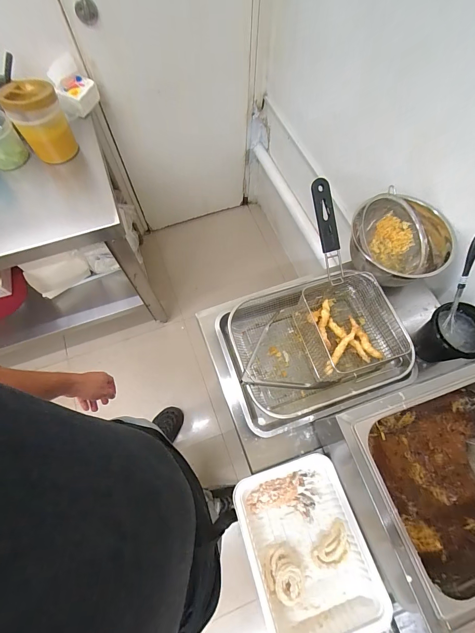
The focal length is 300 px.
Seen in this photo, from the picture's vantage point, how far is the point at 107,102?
1.477m

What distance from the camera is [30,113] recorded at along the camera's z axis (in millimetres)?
855

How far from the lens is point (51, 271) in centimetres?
138.8

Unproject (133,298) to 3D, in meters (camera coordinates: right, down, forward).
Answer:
(-0.468, -0.081, 1.359)

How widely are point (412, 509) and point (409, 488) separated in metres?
0.036

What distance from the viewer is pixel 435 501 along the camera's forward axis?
533mm

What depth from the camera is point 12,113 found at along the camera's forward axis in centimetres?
86.1

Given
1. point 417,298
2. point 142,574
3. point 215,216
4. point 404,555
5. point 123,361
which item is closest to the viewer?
point 142,574

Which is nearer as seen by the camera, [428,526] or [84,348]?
[428,526]

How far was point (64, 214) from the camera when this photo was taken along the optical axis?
3.539 feet

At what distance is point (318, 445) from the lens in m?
0.633

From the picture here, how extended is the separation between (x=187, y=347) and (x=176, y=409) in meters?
0.315

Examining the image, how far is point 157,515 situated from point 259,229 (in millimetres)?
1746

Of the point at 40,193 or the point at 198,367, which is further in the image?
the point at 198,367

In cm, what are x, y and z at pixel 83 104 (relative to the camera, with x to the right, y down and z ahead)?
(-54.5, -75.1, 106.9)

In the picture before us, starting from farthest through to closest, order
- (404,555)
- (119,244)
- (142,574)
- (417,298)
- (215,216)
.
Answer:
1. (215,216)
2. (119,244)
3. (417,298)
4. (404,555)
5. (142,574)

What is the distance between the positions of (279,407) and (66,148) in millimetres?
991

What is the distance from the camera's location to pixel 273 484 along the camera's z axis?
593 millimetres

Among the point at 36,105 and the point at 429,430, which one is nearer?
the point at 429,430

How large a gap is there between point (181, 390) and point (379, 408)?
42.70 inches

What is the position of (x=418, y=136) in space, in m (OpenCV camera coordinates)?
(0.620, -0.614, 1.034)

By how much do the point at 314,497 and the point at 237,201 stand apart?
161.4 centimetres

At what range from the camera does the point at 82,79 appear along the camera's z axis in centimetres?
110.9
